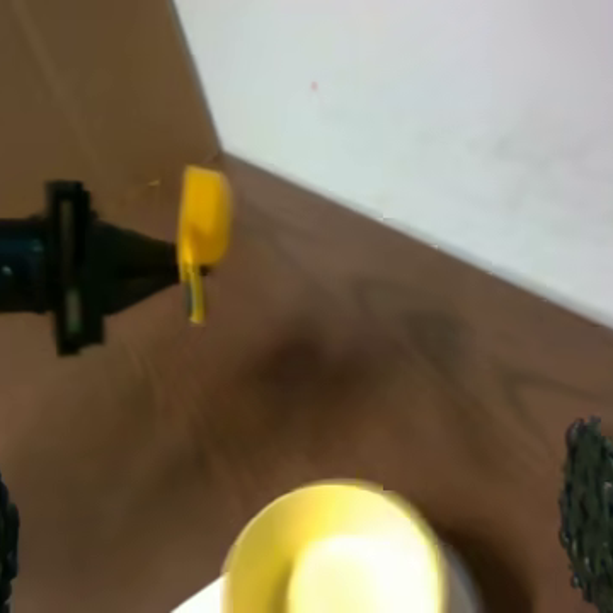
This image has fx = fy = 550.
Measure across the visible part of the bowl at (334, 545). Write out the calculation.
Actual size ≈ 11.7 cm
Edge pixels: (232, 546), (440, 546)
Size in pixels = 440 - 232 = 208 px
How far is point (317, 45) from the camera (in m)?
0.629
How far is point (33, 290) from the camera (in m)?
0.308
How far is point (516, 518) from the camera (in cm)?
37.7
